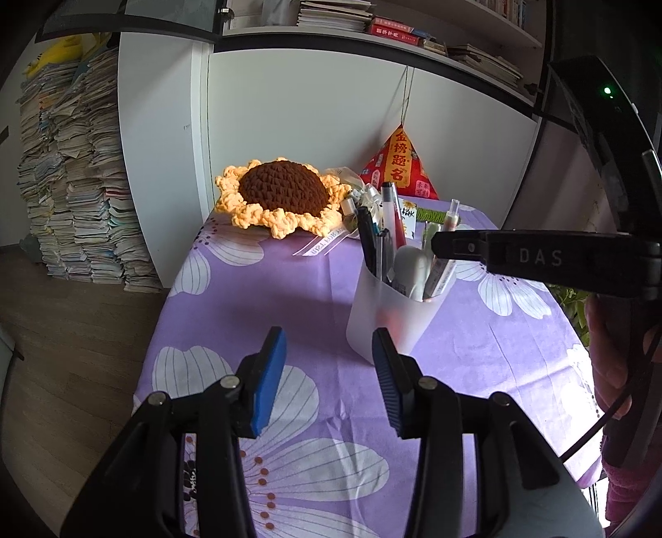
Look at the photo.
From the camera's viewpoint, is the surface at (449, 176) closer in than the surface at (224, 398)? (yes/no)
No.

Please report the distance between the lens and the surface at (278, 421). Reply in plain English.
I'd say 0.168 meters.

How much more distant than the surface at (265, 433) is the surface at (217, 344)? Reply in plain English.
Depth difference is 0.052 meters.

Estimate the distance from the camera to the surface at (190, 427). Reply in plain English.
Around 0.063 meters.

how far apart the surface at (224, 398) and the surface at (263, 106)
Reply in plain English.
They're about 0.648 meters apart.

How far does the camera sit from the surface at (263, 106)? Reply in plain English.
Close to 0.517 meters.

